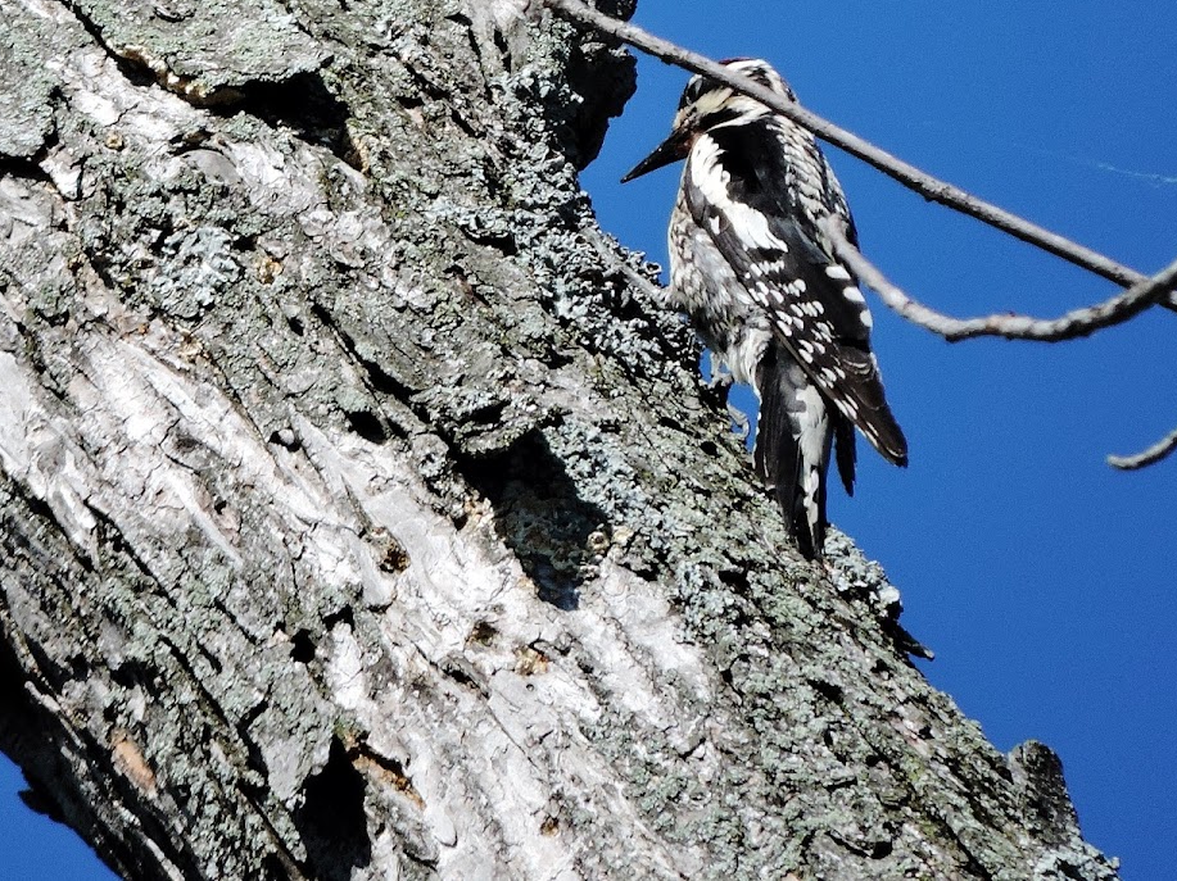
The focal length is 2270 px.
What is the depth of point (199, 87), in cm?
53.8
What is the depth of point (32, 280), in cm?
50.2
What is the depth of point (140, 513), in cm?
48.4
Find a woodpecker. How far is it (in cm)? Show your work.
Position in the image: (775, 289)
Edge pixels: (720, 63), (818, 557)
Size in the image = √((818 − 720)² + (557 − 63)²) = 504 px
True size ≈ 18.5 cm
Depth = focal length × true size / size in the image = 2270 × 18.5 / 504 = 83.3 cm
